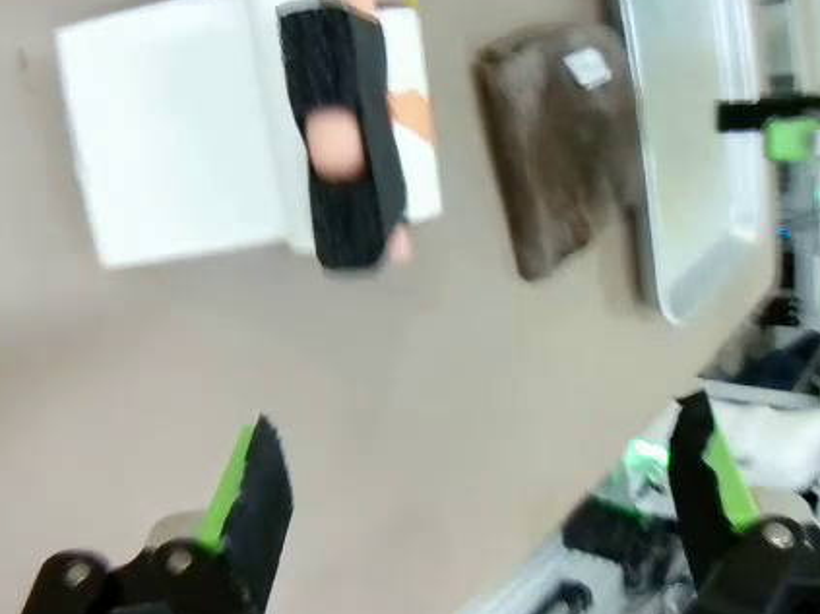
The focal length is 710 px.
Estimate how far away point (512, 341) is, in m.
0.486
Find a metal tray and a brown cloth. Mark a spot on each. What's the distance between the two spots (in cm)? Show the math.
Metal tray: pixel (683, 6), depth: about 67.1 cm
Brown cloth: pixel (563, 132), depth: about 48.2 cm
Gap across the image: about 22.8 cm
Depth gap = 67.1 - 48.2 = 18.9 cm
Distance = sqrt(gap across the image^2 + depth gap^2) = sqrt(22.8^2 + 18.9^2) = 29.6 cm
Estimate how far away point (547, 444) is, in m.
0.523
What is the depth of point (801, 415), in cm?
80.0
